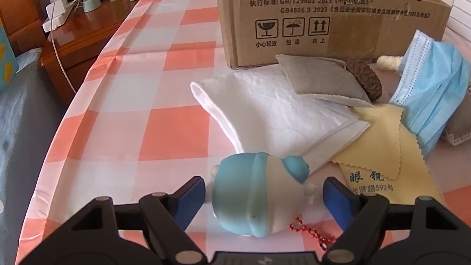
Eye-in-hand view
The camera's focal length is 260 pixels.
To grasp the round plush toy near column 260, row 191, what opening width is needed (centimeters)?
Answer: 4.9
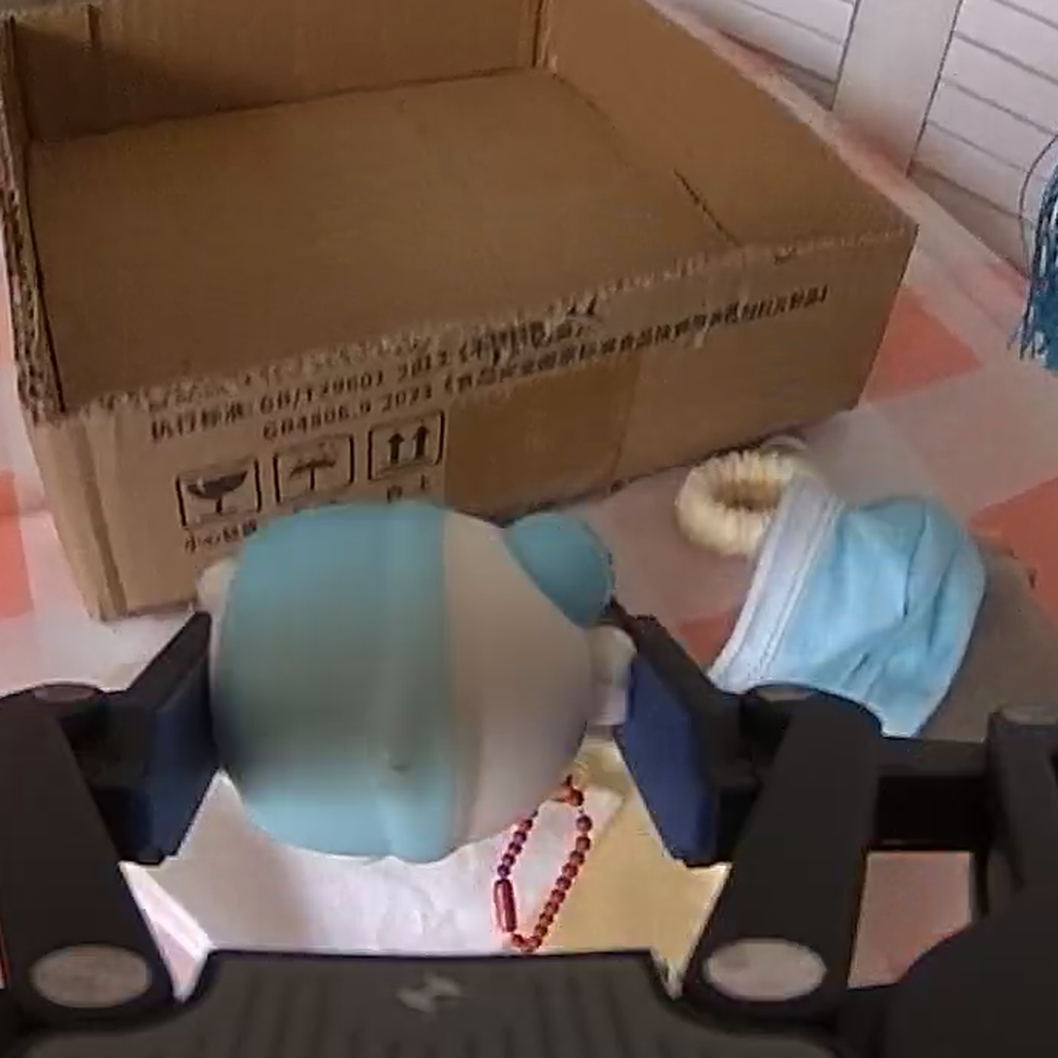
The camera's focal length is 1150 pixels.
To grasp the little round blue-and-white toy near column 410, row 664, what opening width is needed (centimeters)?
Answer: 4.4
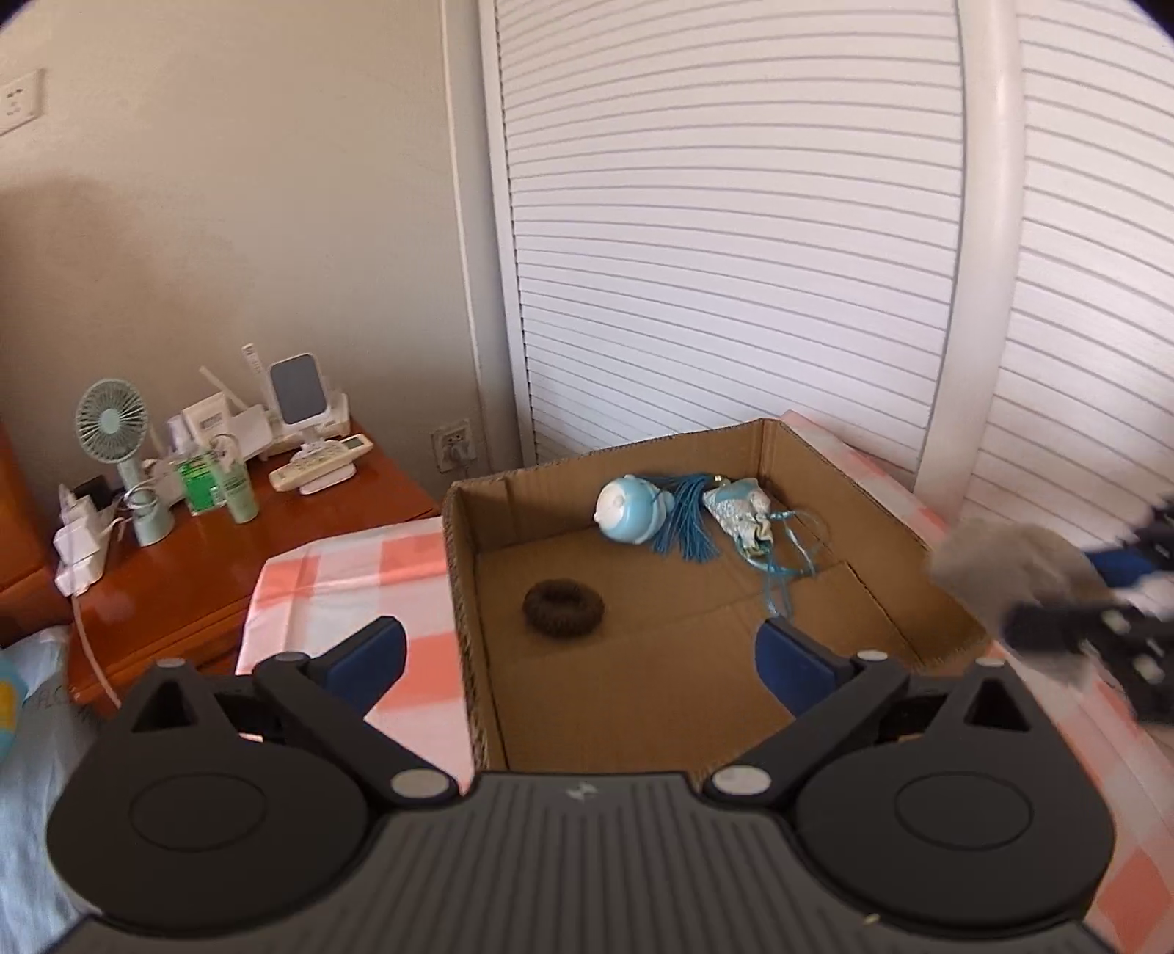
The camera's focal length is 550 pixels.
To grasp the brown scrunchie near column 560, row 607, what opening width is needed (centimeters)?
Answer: 4.7
